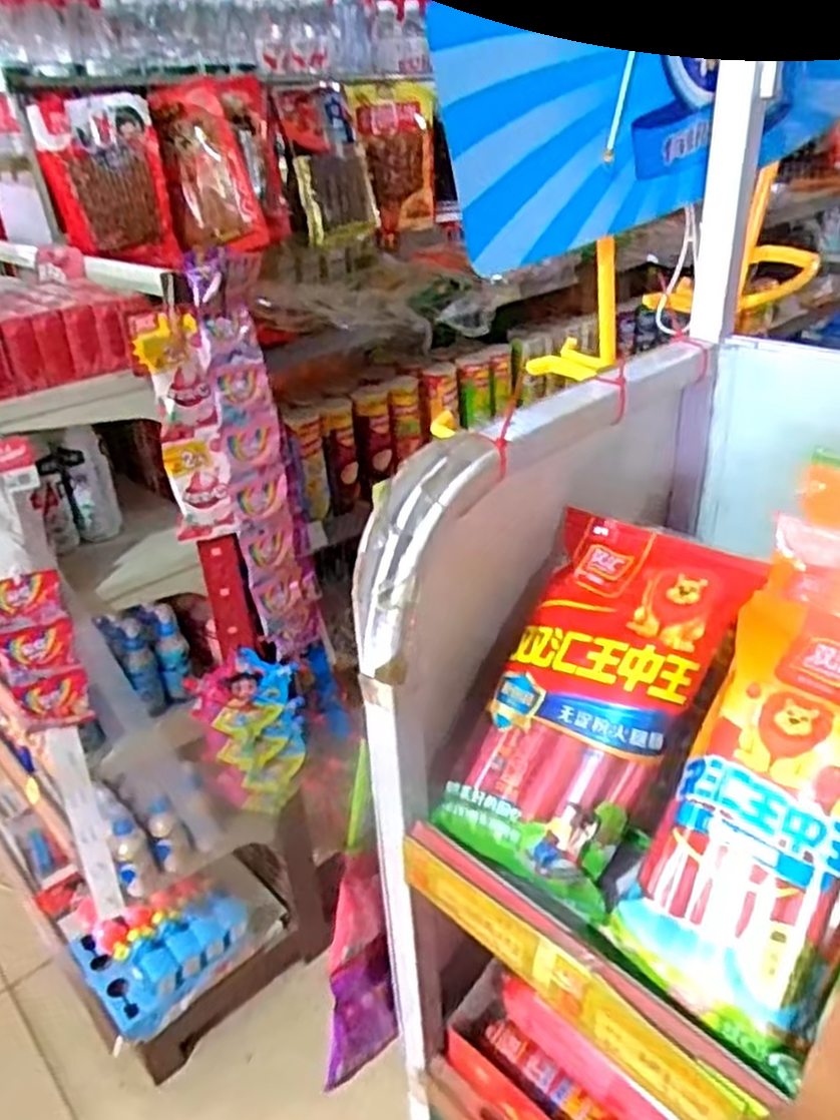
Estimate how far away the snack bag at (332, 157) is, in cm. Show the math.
Edge pixels: (306, 87), (347, 243)
Physical size ~ 28.0 cm
Size in pixels = sqrt((347 - 306)**2 + (243 - 87)**2) = 161 px
Focal length ~ 800 px
Distance = focal length * physical size / size in pixels = 800 * 28.0 / 161 = 139.1 cm
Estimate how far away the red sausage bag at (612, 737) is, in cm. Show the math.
Edge pixels: (668, 533), (507, 874)
Physical size ~ 19.8 cm
Size in pixels = sqrt((668 - 507)**2 + (874 - 533)**2) = 377 px
Distance = focal length * physical size / size in pixels = 800 * 19.8 / 377 = 42.0 cm
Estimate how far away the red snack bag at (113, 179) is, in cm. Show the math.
Edge pixels: (88, 95), (123, 261)
Physical size ~ 24.6 cm
Size in pixels = sqrt((123 - 88)**2 + (261 - 95)**2) = 170 px
Distance = focal length * physical size / size in pixels = 800 * 24.6 / 170 = 115.8 cm
